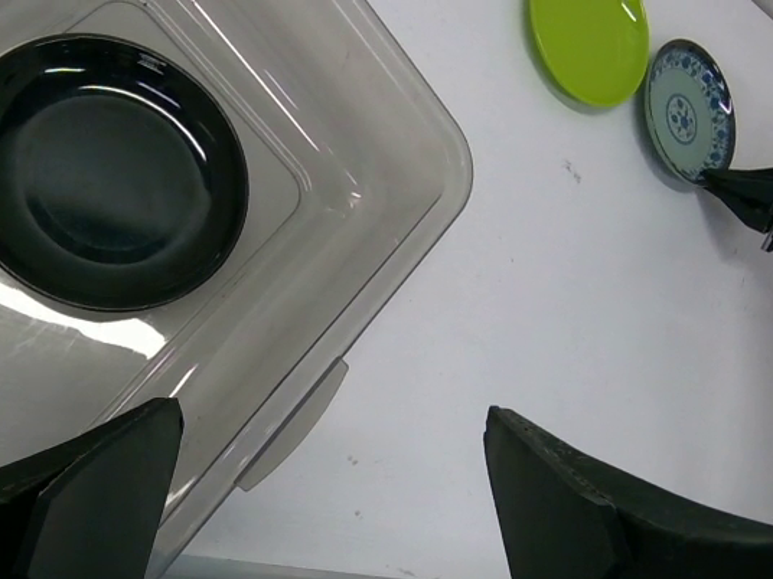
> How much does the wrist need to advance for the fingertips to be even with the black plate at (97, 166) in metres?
0.198 m
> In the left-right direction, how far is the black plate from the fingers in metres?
Left: 0.139 m
